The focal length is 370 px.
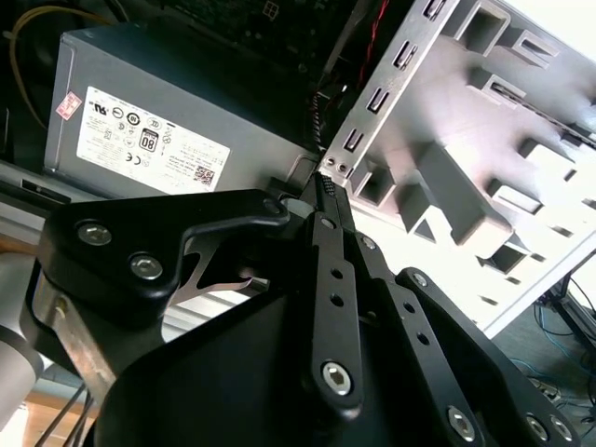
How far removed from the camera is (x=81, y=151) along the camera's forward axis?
0.667 ft

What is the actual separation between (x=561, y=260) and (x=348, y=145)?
38.6cm

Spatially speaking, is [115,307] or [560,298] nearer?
[115,307]

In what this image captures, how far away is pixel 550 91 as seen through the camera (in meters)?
0.322

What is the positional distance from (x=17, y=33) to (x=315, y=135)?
229 millimetres

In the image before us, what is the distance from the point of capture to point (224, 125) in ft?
0.635

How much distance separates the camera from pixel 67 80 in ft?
0.601

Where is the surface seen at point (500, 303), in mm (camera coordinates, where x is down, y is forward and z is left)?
(106, 469, -261)

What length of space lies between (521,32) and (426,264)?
0.251 m

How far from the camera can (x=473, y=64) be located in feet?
1.027

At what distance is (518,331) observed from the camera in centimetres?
161.3

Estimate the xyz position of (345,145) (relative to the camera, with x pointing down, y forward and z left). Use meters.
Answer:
(-0.037, 0.183, -0.024)

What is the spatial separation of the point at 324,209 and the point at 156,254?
7.6cm

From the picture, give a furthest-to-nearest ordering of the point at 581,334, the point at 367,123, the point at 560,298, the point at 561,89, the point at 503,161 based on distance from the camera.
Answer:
the point at 560,298
the point at 581,334
the point at 503,161
the point at 561,89
the point at 367,123

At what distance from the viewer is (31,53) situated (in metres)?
0.316

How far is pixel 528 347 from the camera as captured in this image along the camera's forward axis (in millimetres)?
1673

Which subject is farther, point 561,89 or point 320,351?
point 561,89

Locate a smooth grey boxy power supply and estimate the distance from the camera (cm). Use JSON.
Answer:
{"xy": [187, 93], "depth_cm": 18.6}
